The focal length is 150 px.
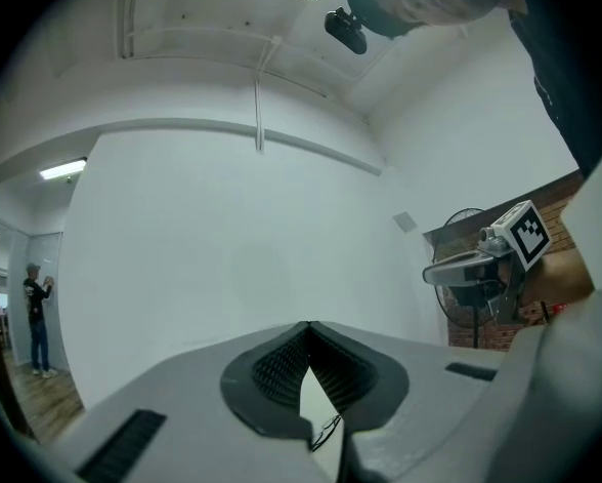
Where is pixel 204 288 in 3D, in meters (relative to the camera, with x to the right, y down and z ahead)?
(-0.372, 0.178, 0.524)

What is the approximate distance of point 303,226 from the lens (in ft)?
2.70

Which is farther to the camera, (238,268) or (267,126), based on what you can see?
(267,126)

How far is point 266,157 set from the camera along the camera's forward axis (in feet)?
2.77

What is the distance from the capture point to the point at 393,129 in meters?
1.37

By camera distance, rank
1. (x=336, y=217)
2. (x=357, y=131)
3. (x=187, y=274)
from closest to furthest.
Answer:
(x=187, y=274) → (x=336, y=217) → (x=357, y=131)

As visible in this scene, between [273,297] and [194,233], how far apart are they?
0.43 m

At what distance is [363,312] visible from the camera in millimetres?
848

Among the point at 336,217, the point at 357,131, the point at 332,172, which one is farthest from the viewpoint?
the point at 357,131

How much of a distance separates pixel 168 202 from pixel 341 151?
47.67 inches

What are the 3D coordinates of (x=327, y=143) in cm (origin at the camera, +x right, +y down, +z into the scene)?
(19.8, -76.6, 107.9)

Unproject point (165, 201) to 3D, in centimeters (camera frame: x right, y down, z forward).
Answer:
(-58.0, -17.4, 53.2)

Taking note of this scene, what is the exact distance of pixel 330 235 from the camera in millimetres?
893

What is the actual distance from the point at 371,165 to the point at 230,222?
1338 millimetres

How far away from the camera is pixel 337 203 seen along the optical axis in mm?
1005

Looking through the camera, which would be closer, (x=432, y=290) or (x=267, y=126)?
(x=267, y=126)

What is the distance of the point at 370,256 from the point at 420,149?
4.025 feet

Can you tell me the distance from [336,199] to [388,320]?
3.062ft

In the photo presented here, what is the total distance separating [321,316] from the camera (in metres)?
0.72

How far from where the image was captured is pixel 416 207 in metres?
1.25

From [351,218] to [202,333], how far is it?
1039 millimetres

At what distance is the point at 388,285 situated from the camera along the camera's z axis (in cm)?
102.8

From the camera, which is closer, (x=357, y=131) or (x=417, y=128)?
(x=417, y=128)
